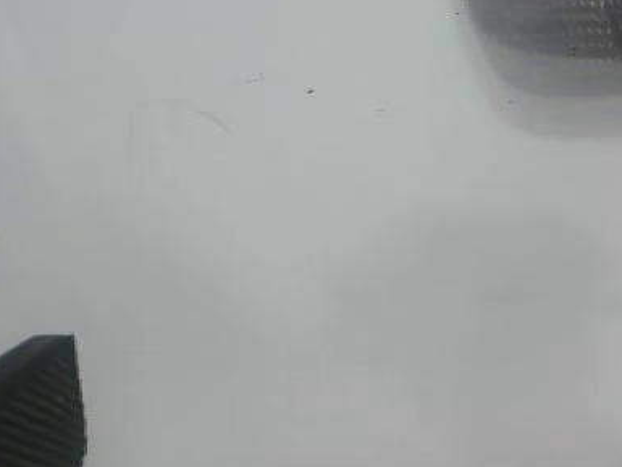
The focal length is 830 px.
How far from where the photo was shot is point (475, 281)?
40.6 cm

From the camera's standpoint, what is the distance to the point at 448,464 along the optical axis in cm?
36.5

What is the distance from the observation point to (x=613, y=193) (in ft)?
1.384

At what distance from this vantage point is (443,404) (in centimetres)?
37.8

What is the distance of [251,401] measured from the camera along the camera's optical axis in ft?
1.281

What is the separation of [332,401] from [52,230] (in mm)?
176

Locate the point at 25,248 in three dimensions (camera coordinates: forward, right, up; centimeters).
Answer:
(44.6, -14.6, -0.7)

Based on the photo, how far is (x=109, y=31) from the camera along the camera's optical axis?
1.704 ft

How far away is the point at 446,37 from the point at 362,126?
8.2cm

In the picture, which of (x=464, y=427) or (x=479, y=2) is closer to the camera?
(x=464, y=427)

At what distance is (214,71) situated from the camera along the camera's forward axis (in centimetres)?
49.4

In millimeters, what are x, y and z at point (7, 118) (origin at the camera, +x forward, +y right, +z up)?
(492, -172, 66)

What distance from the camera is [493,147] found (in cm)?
44.4

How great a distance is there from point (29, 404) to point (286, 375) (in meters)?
0.290

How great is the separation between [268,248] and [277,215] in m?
0.019

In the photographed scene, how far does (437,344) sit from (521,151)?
12.1 cm

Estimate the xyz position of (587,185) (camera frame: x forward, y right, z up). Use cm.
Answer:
(42.6, 14.4, 2.5)

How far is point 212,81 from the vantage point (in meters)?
0.490

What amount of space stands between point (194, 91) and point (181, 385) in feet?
0.581
